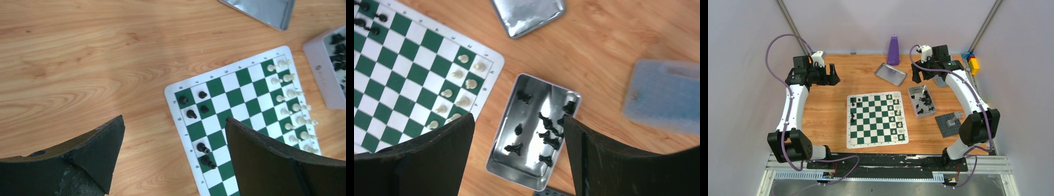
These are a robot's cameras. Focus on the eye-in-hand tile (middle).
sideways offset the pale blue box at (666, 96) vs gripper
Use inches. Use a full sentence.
The horizontal offset in the image from the tool tip to the pale blue box at (666, 96) is 7.7 inches right.
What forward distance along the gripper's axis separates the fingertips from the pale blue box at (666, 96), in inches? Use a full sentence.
The forward offset of the pale blue box at (666, 96) from the gripper's fingertips along the approach axis is 2.8 inches.
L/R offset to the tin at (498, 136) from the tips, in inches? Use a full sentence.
I need to move sideways to line up with the tin at (498, 136), and the move is 1.9 inches left.
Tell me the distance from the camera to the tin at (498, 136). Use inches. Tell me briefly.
The depth of the tin at (498, 136) is 14.0 inches.
